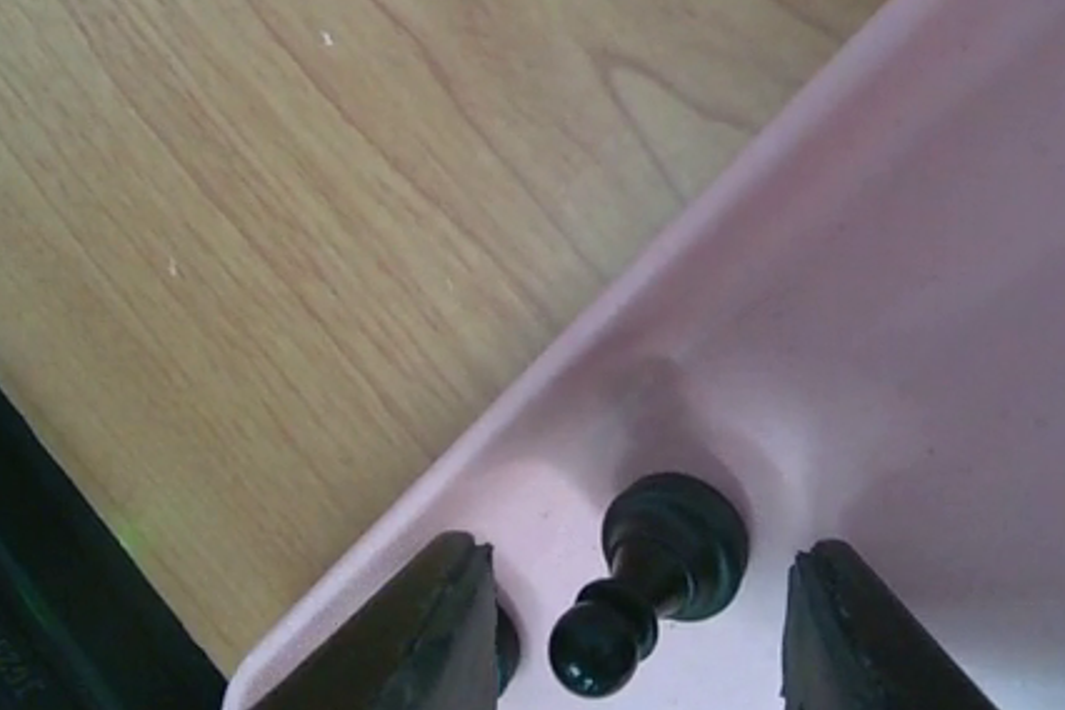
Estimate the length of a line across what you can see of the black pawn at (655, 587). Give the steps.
True size ~ 2.3 cm
Endpoints: (607, 694), (702, 484)
Size in pixels = sqrt((702 - 607)**2 + (694 - 484)**2) = 230 px
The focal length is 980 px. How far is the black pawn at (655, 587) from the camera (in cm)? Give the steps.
Distance = focal length * true size / size in pixels = 980 * 2.3 / 230 = 9.8 cm
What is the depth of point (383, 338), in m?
0.12
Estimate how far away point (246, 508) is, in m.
0.14
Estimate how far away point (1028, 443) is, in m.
0.09
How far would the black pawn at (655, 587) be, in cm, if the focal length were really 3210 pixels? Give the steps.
Distance = focal length * true size / size in pixels = 3210 * 2.3 / 230 = 32.1 cm
